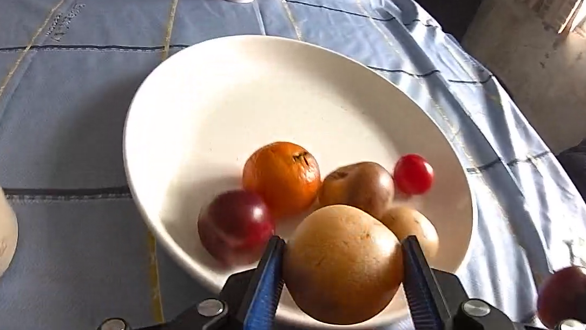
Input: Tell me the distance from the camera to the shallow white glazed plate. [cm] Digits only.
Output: 25.0
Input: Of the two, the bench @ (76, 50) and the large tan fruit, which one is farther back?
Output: bench
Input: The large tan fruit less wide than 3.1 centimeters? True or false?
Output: False
